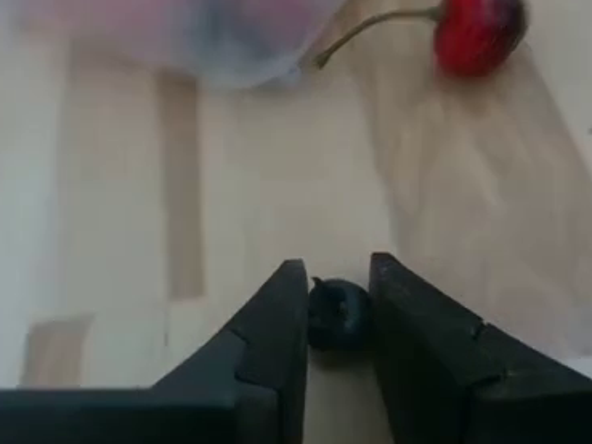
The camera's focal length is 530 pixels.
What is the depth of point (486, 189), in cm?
10.1
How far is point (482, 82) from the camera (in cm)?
11.3
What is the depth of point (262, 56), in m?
0.13
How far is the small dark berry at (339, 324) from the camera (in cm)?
8.8
